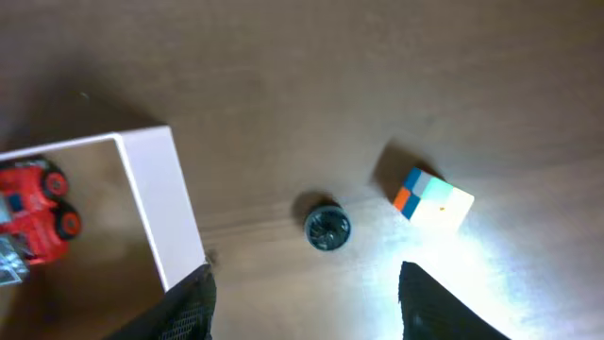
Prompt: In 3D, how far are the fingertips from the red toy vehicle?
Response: It measures 12.1 in.

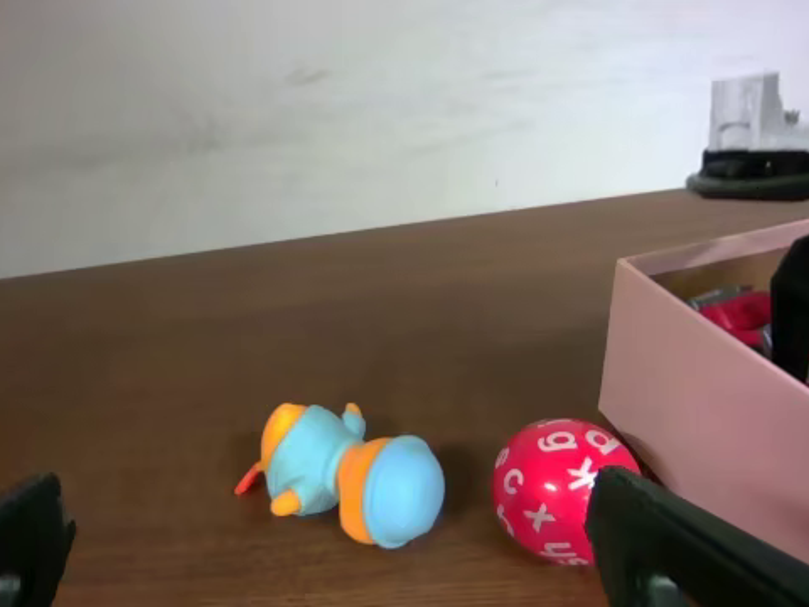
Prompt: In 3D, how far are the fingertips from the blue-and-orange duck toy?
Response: It measures 7.6 in.

